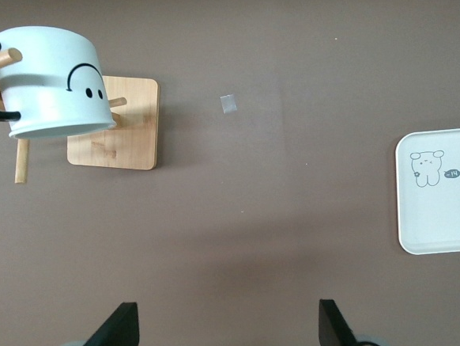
The cup located at column 50, row 81 closer than 0.1 meters to the fingertips? Write 1 for yes and 0 for no. Answer: 0
